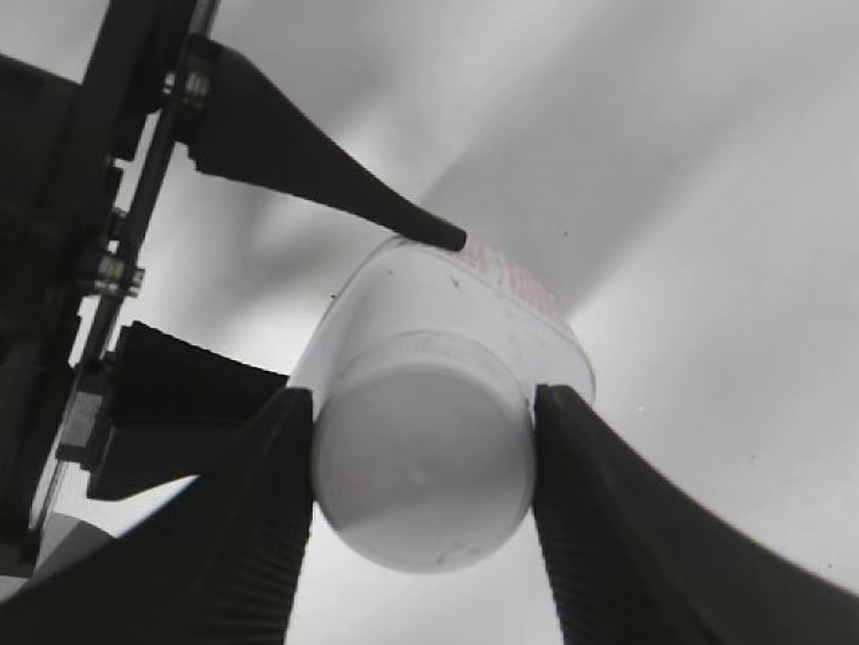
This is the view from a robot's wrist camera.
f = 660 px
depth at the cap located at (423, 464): 11 centimetres
